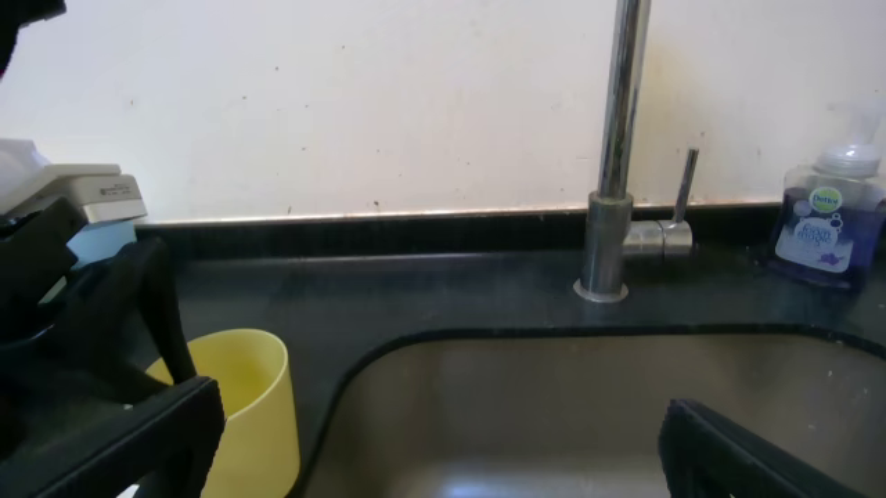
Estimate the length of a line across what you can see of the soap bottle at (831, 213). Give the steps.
Real size ≈ 15.9 cm
Endpoints: (815, 283), (857, 105)
Size in pixels = √((857 - 815)² + (283 - 105)²) = 183 px
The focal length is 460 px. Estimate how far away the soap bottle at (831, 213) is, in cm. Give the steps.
Distance = focal length · real size / size in pixels = 460 · 15.9 / 183 = 40.0 cm
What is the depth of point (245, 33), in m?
0.43
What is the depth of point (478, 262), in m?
0.48
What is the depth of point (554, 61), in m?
0.43
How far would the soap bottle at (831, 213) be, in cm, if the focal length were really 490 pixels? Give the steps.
Distance = focal length · real size / size in pixels = 490 · 15.9 / 183 = 42.6 cm
